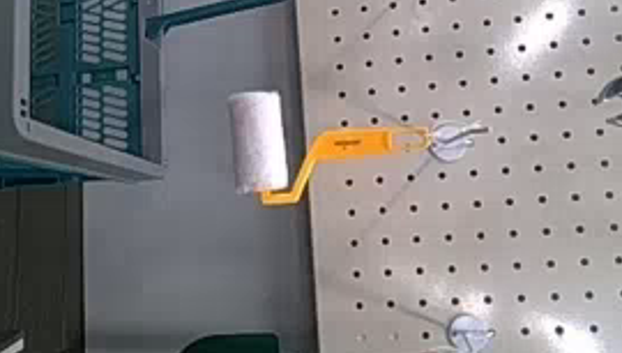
What's the z-distance of the spot at pixel x=489, y=17 from the camera? Measure in millimeters.
Answer:
Around 495 millimeters
Determine whether the spot at pixel x=266, y=206 is located at a distance greater than 760 millimeters from the camera.
Answer:
No
Which is the far one, the spot at pixel x=130, y=167 or the spot at pixel x=74, y=158?
Answer:
The spot at pixel x=130, y=167
Please tell me the depth of the spot at pixel x=381, y=123 as seen from the camera. Measure in millimeters.
Answer:
Around 491 millimeters
Checking: how far is the spot at pixel x=551, y=185 from my camera right now? Measure in millimeters.
Answer:
Around 477 millimeters
Is the camera more than 400 millimeters away from the spot at pixel x=358, y=5?
Answer:
Yes
Estimate the real-world distance between the spot at pixel x=74, y=158 and the spot at pixel x=266, y=206. Measure in millimeters.
Answer:
Around 283 millimeters
Determine the distance from the spot at pixel x=358, y=5 to the spot at pixel x=489, y=17. Measure in millimeters.
Answer:
Around 127 millimeters
